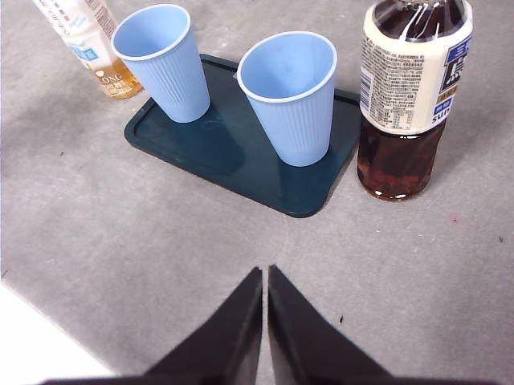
Query: sideways offset the dark tea bottle at (409, 96) vs gripper
A. 91mm to the right
B. 91mm to the left
Result: A. 91mm to the right
Query: How far in the gripper's pointing direction does the dark tea bottle at (409, 96) lie beyond the fingertips?
A. 74mm
B. 129mm
Result: B. 129mm
Query: What vertical correction in the tool frame aligns the tool tip with the dark tea bottle at (409, 96)?
A. 45mm down
B. 45mm up
Result: B. 45mm up
